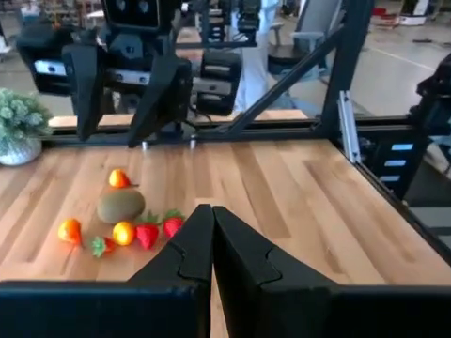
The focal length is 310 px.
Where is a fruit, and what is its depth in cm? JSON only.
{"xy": [123, 230], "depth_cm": 42.3}
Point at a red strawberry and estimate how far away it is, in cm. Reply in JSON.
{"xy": [174, 220], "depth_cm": 43.7}
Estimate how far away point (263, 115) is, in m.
0.793
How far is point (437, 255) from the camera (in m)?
0.403
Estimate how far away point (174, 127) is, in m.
0.694
